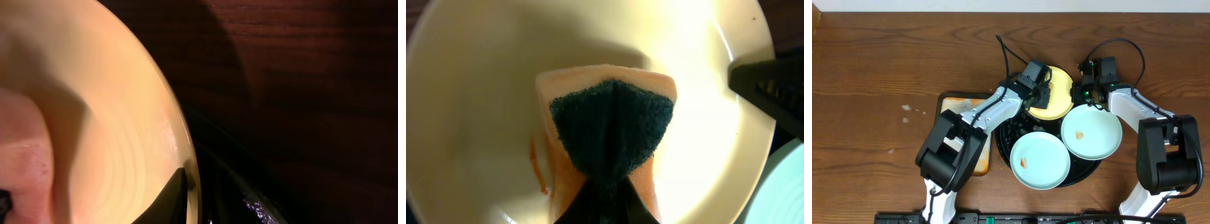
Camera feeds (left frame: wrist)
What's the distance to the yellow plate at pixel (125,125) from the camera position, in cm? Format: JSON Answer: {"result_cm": 11.3}
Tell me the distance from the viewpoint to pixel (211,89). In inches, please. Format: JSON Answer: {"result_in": 4.5}
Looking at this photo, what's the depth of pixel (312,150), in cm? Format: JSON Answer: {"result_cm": 9.9}
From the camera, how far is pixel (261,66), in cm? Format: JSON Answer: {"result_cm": 10.7}
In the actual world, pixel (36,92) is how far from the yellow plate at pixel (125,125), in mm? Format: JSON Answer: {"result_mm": 75}
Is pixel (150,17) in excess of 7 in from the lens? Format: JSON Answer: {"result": false}
